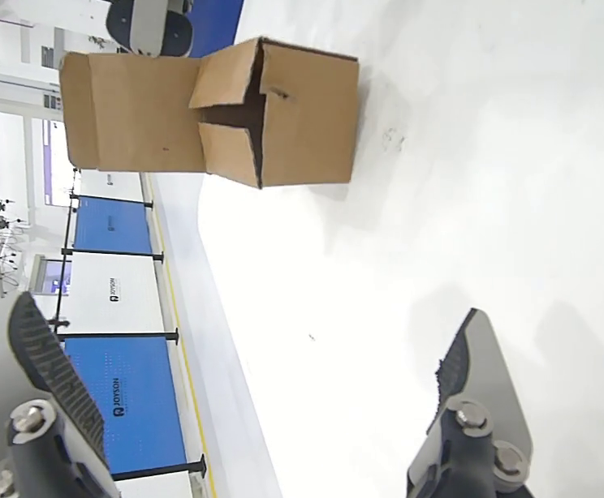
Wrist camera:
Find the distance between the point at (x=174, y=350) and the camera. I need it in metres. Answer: 3.627 m.
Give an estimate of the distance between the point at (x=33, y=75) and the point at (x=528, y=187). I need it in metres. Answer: 8.639 m.
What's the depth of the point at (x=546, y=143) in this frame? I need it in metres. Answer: 0.179 m.
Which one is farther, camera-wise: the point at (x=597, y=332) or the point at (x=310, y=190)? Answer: The point at (x=310, y=190).
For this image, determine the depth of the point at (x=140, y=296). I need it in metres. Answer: 4.077 m.
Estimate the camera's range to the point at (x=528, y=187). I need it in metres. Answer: 0.184 m.
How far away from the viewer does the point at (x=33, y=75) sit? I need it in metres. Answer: 6.691 m.
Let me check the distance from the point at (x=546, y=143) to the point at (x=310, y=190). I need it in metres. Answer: 0.202 m.
